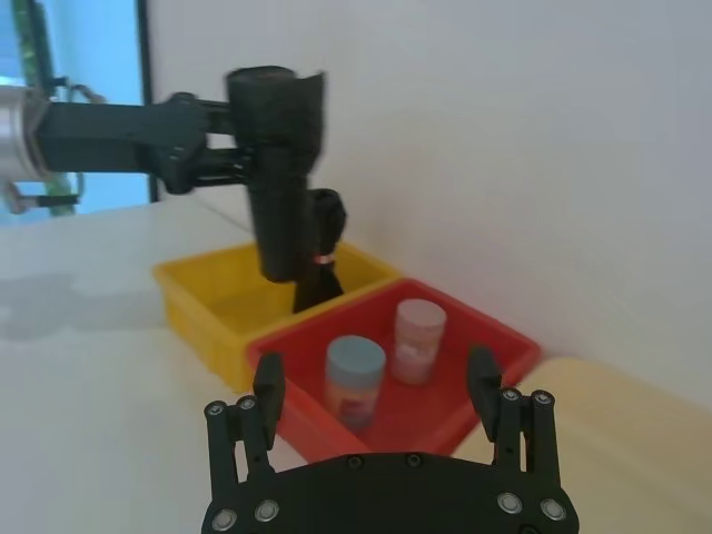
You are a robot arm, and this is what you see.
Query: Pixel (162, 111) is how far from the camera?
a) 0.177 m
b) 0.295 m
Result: b
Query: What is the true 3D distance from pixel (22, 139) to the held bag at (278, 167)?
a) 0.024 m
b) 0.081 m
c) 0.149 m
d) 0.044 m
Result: c
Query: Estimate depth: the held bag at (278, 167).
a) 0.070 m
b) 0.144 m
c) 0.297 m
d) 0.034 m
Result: c
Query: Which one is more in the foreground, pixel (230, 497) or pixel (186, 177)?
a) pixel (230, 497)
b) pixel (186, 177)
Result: a
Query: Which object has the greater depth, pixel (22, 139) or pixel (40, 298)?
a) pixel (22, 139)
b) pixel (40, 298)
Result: b
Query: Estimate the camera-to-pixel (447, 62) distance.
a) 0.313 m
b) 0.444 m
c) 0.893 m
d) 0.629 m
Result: b
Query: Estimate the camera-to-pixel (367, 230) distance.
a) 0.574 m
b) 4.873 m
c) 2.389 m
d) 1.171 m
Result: a
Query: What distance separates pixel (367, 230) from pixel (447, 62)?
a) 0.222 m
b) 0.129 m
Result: a
